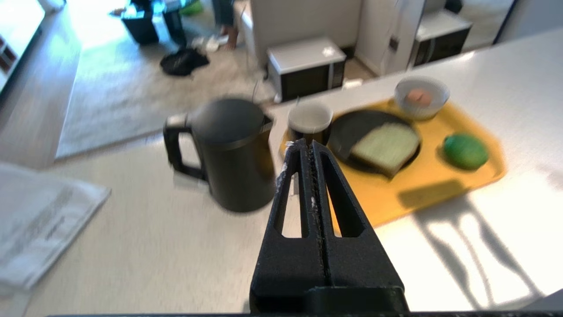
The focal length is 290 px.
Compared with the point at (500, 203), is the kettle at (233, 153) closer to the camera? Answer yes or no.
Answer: Yes.
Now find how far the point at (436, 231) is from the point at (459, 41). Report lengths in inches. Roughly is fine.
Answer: 94 in.
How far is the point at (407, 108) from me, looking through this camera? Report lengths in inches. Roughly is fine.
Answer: 26 in.
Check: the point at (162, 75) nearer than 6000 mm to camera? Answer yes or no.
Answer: Yes.
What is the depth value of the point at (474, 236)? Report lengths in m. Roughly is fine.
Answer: 0.50 m.
